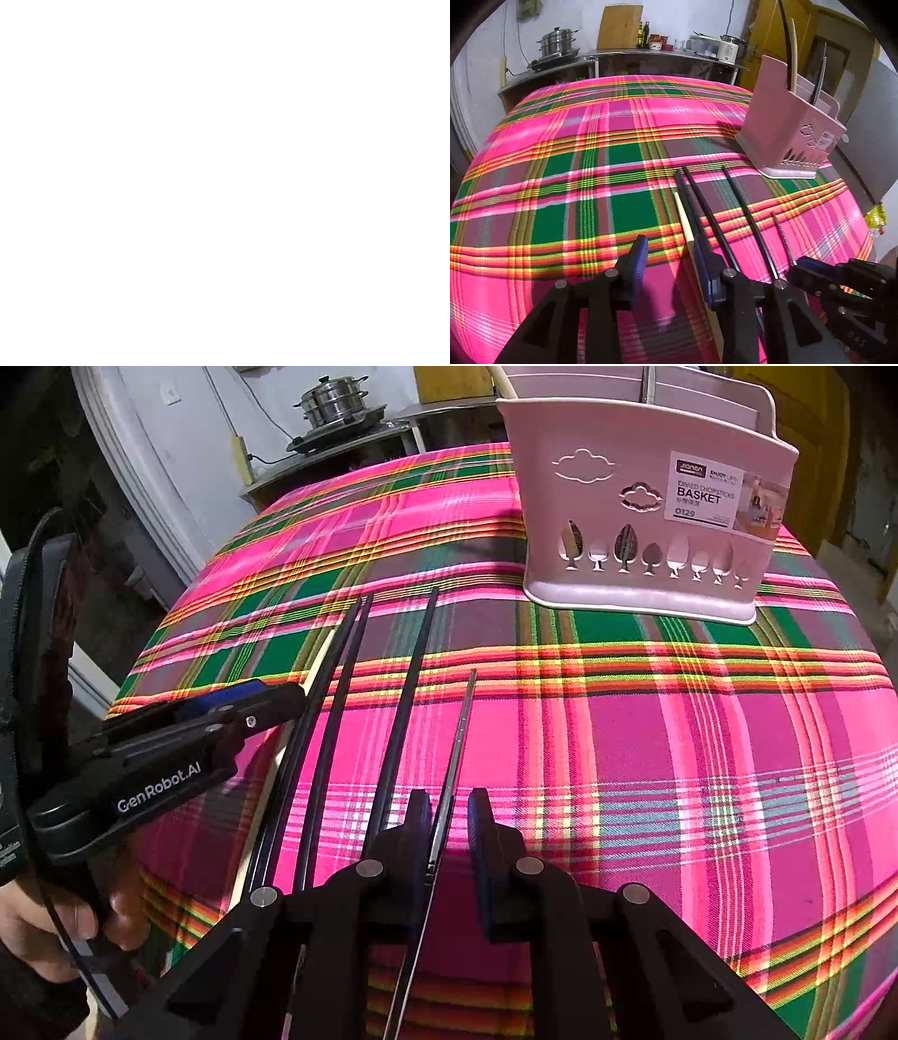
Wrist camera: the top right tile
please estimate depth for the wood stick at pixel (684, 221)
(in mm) roughly 143mm
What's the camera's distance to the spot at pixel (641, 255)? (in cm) roughly 9.7cm
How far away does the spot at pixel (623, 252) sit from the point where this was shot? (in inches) roughly 4.8in
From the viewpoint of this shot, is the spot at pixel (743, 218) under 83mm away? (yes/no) no
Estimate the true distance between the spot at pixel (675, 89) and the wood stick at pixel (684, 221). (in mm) roughly 324mm
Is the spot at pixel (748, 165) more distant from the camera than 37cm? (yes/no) no
